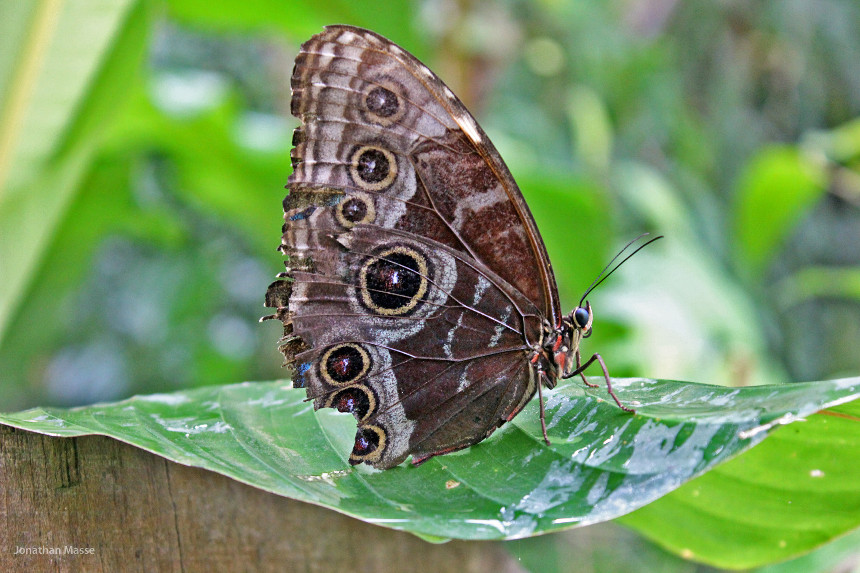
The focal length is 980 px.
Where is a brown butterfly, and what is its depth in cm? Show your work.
Position in the image: (412, 259)
Endpoints: (336, 26), (467, 445)
Size in pixels = √((467 − 336)² + (445 − 26)²) = 439 px
True size ≈ 8.8 cm
Distance = focal length × true size ÷ size in pixels = 980 × 8.8 ÷ 439 = 19.6 cm
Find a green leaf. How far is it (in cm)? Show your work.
Position in the image: (772, 202)
Endpoints: (745, 264), (796, 148)
Size in pixels = √((796 − 745)² + (264 − 148)²) = 127 px
True size ≈ 5.4 cm
Distance = focal length × true size ÷ size in pixels = 980 × 5.4 ÷ 127 = 41.7 cm
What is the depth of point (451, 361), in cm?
19.9
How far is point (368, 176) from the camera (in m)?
0.194
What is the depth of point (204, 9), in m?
0.335
